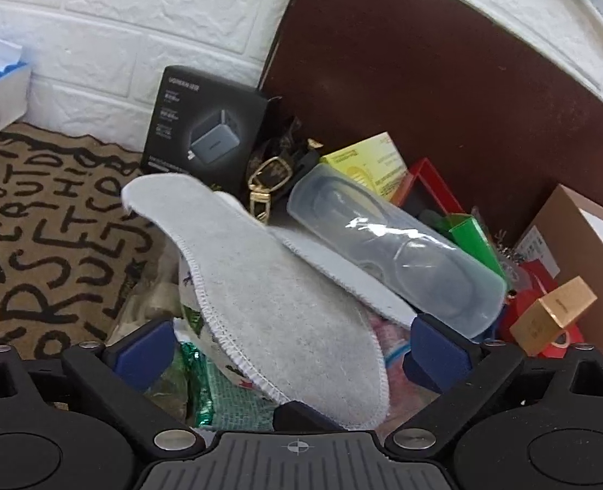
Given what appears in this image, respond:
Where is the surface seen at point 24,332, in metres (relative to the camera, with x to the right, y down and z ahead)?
(-0.156, 0.051, 0.188)

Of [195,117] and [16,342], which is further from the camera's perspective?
[195,117]

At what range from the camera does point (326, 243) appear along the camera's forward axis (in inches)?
10.33

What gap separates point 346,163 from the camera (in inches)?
12.01

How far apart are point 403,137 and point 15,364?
37.8 centimetres

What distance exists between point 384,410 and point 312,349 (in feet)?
0.130

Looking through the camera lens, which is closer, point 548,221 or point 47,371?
point 47,371

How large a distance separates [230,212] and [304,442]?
193 millimetres

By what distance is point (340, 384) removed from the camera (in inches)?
6.09

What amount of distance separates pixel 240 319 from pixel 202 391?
5.4cm

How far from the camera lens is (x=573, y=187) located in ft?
1.390

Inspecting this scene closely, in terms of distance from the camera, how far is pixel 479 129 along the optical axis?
381 millimetres

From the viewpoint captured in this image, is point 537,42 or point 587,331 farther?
point 537,42

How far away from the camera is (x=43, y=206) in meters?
0.265

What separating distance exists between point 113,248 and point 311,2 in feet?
0.850

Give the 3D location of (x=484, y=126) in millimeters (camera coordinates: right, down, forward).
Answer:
(190, -121, 380)

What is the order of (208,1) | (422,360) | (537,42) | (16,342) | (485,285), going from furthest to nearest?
1. (537,42)
2. (208,1)
3. (485,285)
4. (16,342)
5. (422,360)

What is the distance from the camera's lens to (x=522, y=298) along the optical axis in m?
0.301

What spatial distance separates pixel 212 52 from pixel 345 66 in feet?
0.409

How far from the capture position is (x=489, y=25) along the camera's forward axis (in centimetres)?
31.7

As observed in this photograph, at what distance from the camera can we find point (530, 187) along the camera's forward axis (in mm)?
423

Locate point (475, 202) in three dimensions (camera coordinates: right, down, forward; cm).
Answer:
(19.7, -4.7, 43.3)

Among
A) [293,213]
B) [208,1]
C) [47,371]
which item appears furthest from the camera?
[208,1]
